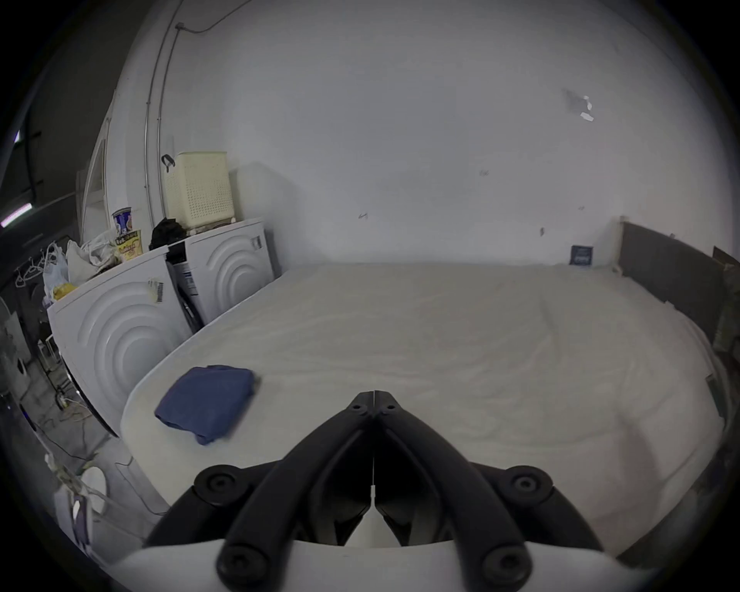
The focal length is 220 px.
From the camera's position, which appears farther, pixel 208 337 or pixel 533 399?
pixel 208 337

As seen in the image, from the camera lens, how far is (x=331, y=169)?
106.6 cm

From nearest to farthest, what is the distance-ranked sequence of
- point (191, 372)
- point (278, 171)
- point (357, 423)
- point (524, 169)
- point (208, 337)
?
point (357, 423), point (191, 372), point (208, 337), point (524, 169), point (278, 171)

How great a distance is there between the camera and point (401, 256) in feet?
3.853

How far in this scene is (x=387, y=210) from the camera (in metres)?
1.091

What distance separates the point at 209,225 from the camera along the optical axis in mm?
1006

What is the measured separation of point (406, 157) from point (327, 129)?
1.543ft

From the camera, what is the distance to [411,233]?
3.642 ft

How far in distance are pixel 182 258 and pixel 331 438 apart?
1.033 m

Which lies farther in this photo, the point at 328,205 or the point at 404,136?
the point at 328,205

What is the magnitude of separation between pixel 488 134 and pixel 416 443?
1.248 metres

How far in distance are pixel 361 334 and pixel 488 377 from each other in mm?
316

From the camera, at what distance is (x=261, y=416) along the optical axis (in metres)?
0.336

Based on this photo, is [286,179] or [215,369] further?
[286,179]

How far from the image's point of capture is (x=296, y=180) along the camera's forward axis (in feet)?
3.723

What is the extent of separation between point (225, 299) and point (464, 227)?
1238 millimetres

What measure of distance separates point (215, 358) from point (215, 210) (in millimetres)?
1003

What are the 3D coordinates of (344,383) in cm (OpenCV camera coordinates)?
(-5.0, 17.0, 40.6)

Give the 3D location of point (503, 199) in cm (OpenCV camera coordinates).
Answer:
(67.1, -48.9, 90.6)

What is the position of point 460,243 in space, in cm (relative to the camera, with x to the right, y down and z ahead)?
(46.9, -27.6, 106.1)

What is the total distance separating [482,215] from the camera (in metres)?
0.971

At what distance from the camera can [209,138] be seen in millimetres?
1106

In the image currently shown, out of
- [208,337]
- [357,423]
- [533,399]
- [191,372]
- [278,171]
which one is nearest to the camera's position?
[357,423]
